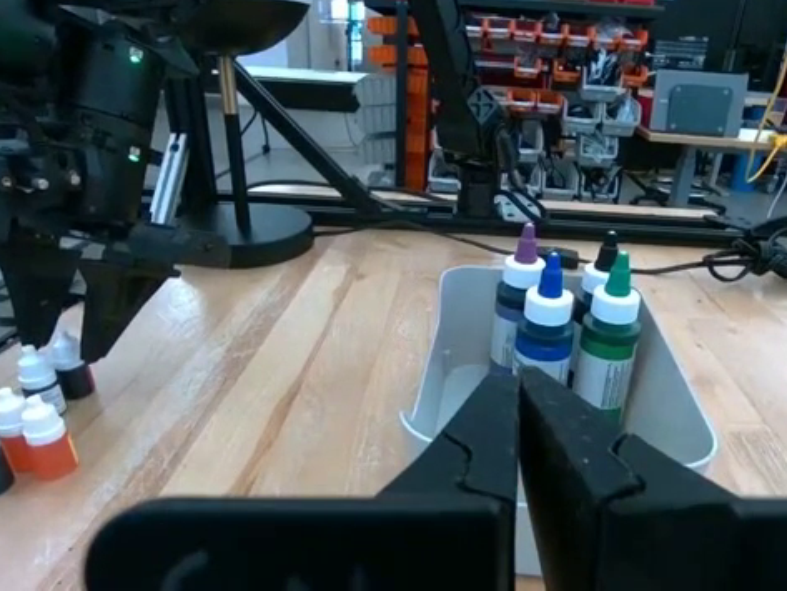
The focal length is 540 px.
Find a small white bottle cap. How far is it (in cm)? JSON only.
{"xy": [40, 422], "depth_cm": 28.4}
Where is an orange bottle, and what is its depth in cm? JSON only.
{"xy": [52, 451], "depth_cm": 29.0}
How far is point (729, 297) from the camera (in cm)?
56.3
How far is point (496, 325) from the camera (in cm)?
37.0
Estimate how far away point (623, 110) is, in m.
2.050
